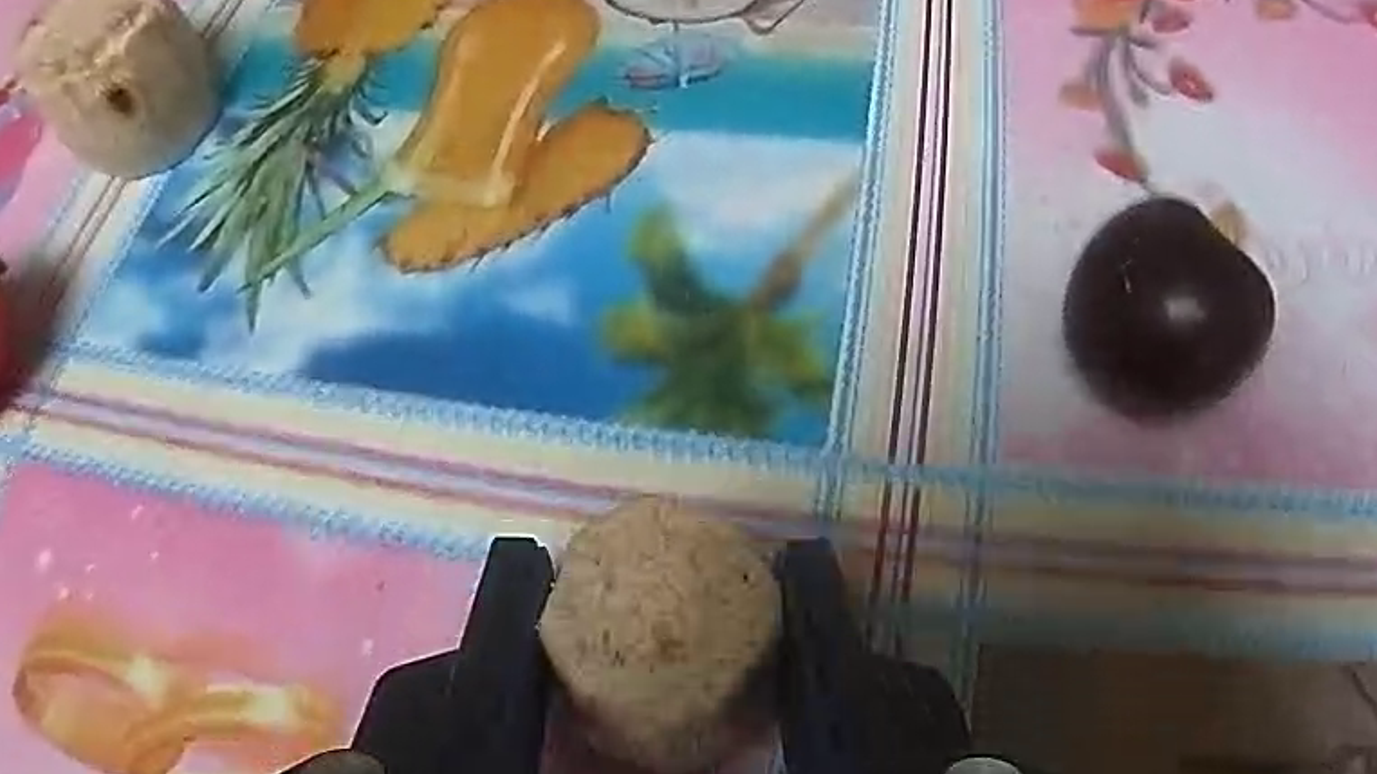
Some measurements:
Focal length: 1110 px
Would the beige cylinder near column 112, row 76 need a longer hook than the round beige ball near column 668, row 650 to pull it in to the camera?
yes
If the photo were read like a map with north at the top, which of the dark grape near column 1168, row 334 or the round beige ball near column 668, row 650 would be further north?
the dark grape
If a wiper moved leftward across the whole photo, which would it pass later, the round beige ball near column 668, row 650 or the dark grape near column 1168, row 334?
the round beige ball
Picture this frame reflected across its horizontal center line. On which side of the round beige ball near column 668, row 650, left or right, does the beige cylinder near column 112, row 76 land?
left
